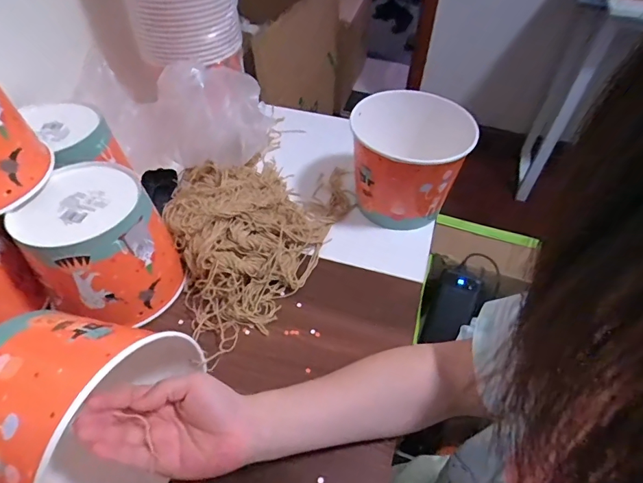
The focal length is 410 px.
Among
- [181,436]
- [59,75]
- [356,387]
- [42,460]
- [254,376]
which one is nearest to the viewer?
[42,460]

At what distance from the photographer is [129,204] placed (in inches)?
16.75

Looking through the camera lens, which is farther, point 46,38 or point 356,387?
point 46,38

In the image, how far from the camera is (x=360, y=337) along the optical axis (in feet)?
1.59

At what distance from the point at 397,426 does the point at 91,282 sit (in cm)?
33.3

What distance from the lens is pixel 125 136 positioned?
0.62 m

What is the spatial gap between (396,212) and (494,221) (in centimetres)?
170.8

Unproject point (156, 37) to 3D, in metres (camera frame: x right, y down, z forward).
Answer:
(-0.253, -0.313, 0.633)

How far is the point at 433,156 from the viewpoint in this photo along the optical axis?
2.148 feet

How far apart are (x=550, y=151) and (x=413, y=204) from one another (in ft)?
4.96

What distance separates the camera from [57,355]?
0.996ft

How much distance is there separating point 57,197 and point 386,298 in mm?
396

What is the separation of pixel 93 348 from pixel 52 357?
0.03m

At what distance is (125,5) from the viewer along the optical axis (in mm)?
605

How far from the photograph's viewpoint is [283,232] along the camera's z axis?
1.797 feet

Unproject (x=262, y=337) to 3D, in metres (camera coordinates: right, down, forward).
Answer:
(-0.068, 0.111, 0.478)

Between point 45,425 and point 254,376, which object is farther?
point 254,376

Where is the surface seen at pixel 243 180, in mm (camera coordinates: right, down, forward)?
(-114, -89, 599)

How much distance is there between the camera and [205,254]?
49.0 centimetres

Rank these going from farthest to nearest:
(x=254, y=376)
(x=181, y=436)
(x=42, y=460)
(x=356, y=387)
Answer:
(x=254, y=376) > (x=356, y=387) > (x=181, y=436) > (x=42, y=460)

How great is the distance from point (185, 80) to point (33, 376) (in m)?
0.38

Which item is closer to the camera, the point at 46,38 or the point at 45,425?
the point at 45,425

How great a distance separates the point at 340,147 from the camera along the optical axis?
84.9 centimetres
